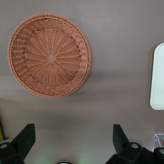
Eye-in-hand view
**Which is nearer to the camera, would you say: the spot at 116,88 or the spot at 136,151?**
The spot at 136,151

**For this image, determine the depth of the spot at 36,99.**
571mm

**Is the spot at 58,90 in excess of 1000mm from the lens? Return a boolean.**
False

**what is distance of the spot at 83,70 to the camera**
481mm

